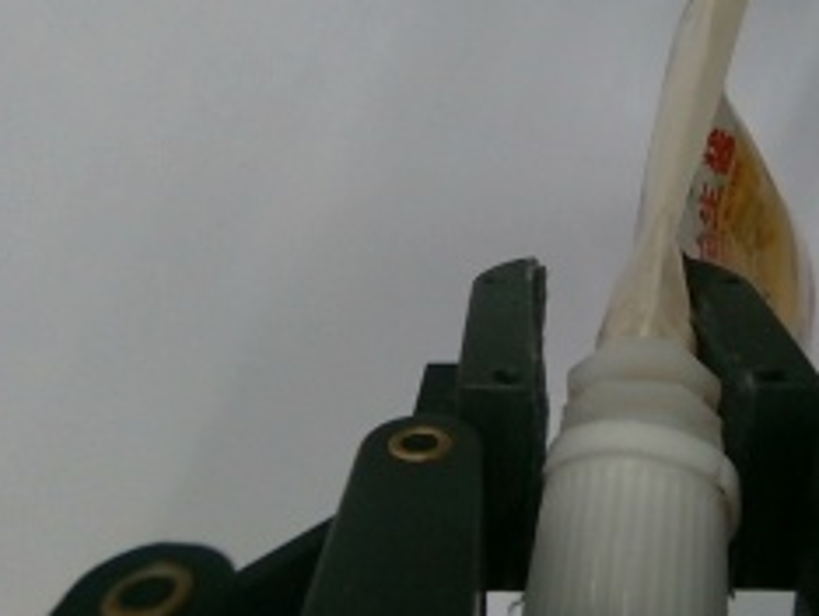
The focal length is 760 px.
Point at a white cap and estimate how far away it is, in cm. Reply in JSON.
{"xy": [624, 593], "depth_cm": 6.9}
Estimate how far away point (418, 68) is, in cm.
26.3
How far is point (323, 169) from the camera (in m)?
0.25
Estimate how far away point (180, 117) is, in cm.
26.4
